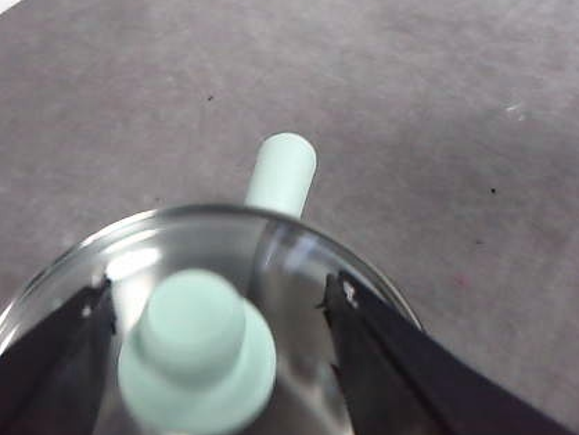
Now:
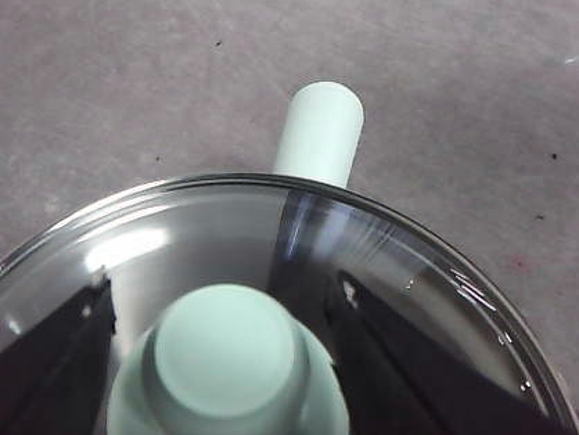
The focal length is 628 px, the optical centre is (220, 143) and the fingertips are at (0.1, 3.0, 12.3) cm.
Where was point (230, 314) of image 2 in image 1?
[197, 288]
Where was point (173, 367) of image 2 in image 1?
[162, 321]
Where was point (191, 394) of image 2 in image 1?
[173, 335]
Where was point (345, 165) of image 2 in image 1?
[300, 200]
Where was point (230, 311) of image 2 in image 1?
[197, 286]
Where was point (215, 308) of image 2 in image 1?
[187, 282]
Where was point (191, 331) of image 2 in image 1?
[171, 297]
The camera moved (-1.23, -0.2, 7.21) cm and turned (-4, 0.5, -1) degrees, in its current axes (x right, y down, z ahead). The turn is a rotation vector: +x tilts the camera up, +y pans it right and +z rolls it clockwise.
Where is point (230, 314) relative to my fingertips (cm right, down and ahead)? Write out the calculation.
Match in image 1: (197, 288)
Lens distortion: small
With the camera's turn undone = (197, 288) rotated by (4, -0.5, 1) degrees = (190, 242)
Parallax in y = 242 - 314 = -72 px
Pixels from centre = 242 - 143 = 99 px
Depth = (focal length * move down - pixels from centre * move ahead) / parallax = (628 * (-0.2) - 99 * 7.21) / (-72) = (-125.6 - 713.79) / (-72) = -839.39 / (-72) = 11.7 cm
Right of the camera = (x - centre x) * depth / focal length = (230 - 220) * 11.7 / 628 = 0.2 cm
Down from the camera = (y - centre y) * depth / focal length = (314 - 143) * 11.7 / 628 = 3.2 cm
From the fingertips = (right, down, depth) - fingertips = (0.2, 3.2, 11.7) - (0.1, 3.0, 12.3) = (0.1, 0.2, -0.6) cm
Between the fingers? yes
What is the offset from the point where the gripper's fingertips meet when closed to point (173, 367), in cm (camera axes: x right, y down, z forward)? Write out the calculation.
Match in image 1: (162, 321)
Lens distortion: small
With the camera's turn undone = (162, 321) rotated by (4, -0.5, 1) degrees = (155, 274)
Parallax in y = 274 - 367 = -93 px
Pixels from centre = 274 - 143 = 131 px
Depth = (focal length * move down - pixels from centre * move ahead) / parallax = (628 * (-0.2) - 131 * 7.21) / (-93) = (-125.6 - 944.51) / (-93) = -1070.11 / (-93) = 11.5 cm
Right of the camera = (x - centre x) * depth / focal length = (173 - 220) * 11.5 / 628 = -0.9 cm
Down from the camera = (y - centre y) * depth / focal length = (367 - 143) * 11.5 / 628 = 4.1 cm
From the fingertips = (right, down, depth) - fingertips = (-0.9, 4.1, 11.5) - (0.1, 3.0, 12.3) = (-1.0, 1.1, -0.8) cm
Between the fingers? yes
